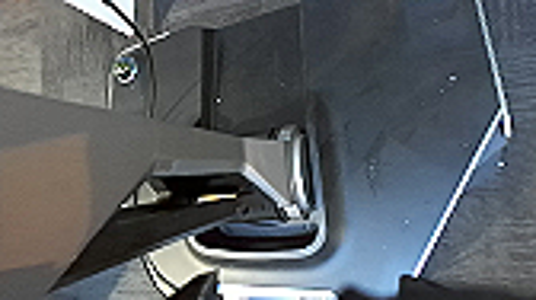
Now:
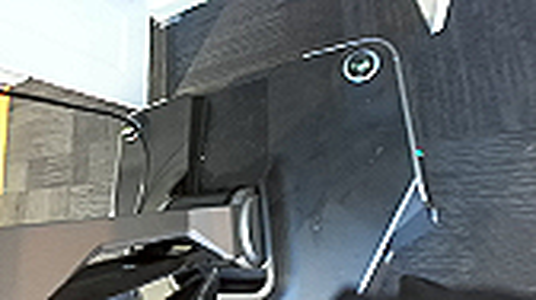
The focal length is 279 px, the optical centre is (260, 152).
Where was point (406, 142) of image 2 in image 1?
[489, 67]
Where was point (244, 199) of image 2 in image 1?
[293, 136]
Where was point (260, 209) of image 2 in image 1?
[307, 150]
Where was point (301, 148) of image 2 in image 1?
[350, 81]
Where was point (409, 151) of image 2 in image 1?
[492, 78]
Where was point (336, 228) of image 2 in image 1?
[399, 171]
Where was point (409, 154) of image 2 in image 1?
[492, 81]
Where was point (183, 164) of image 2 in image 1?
[195, 107]
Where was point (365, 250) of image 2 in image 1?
[438, 195]
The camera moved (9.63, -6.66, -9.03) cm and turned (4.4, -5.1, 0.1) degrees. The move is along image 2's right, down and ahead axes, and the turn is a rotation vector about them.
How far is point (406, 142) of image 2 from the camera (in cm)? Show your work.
In image 1: (489, 67)
Lens distortion: small
With the camera's turn undone = (489, 67) rotated by (-4.4, 5.1, -0.1) degrees = (528, 84)
Shift in x = 528 - 406 = 122 px
Pixels from centre = 528 - 260 = 268 px
Depth = (focal length · move right - pixels from centre · move ahead) / shift = (279 · 9.63 - 268 · (-9.03)) / 122 = (2686.77 - (-2420.04)) / 122 = 5106.81 / 122 = 41.9 cm
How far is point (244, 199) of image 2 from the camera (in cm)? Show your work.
In image 1: (293, 136)
Lens distortion: small
With the camera's turn undone = (293, 136) rotated by (-4.4, 5.1, -0.1) degrees = (318, 157)
Shift in x = 318 - 244 = 74 px
Pixels from centre = 318 - 260 = 58 px
Depth = (focal length · move right - pixels from centre · move ahead) / shift = (279 · 9.63 - 58 · (-9.03)) / 74 = (2686.77 - (-523.74)) / 74 = 3210.51 / 74 = 43.4 cm
